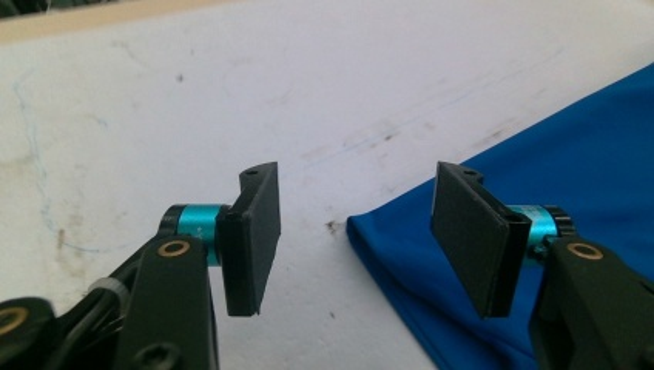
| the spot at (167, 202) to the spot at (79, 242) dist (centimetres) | 4.2 |
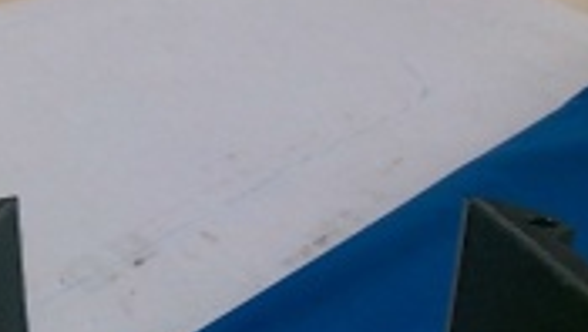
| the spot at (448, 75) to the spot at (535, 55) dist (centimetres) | 7.9 |
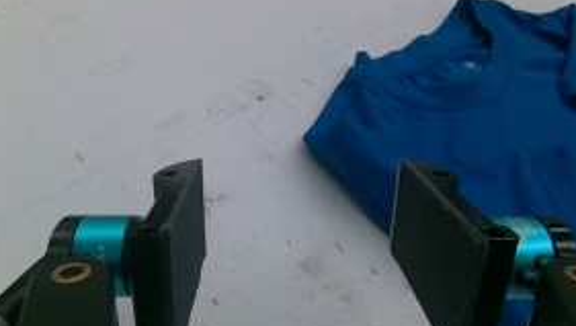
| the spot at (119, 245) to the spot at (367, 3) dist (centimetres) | 29.9 |
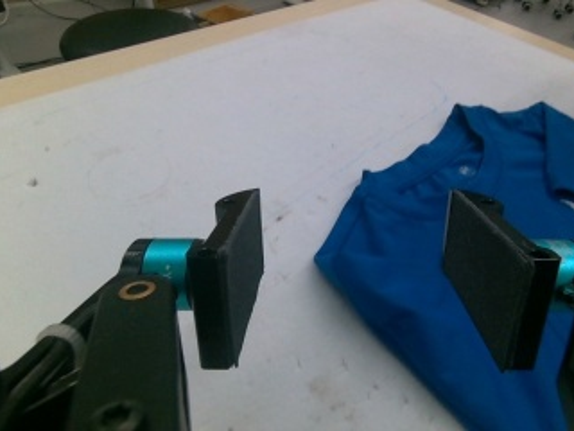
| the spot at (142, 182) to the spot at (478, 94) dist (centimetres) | 30.8 |
